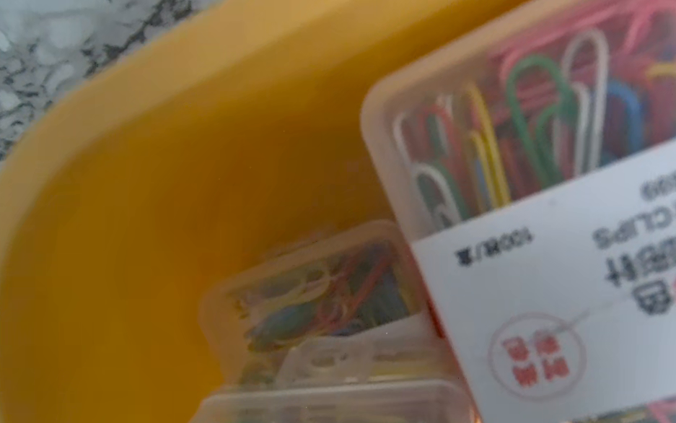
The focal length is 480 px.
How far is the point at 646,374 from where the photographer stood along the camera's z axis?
0.192ft

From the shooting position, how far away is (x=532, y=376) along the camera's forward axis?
62 mm

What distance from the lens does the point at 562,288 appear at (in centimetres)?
5.8

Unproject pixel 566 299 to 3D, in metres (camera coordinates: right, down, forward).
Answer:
(0.029, 0.010, 0.058)

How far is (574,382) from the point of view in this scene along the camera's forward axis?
0.061m

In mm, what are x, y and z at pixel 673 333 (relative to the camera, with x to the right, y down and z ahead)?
(42, 14, 57)

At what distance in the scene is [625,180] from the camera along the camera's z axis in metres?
0.054

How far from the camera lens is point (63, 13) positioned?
0.120 metres

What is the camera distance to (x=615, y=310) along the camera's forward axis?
0.057 metres

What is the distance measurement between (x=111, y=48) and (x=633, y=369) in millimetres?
122

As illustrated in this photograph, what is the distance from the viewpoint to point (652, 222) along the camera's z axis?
0.054 m

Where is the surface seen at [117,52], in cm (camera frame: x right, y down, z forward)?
(-5.0, -3.4, 12.0)

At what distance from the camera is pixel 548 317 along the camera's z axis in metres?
0.059
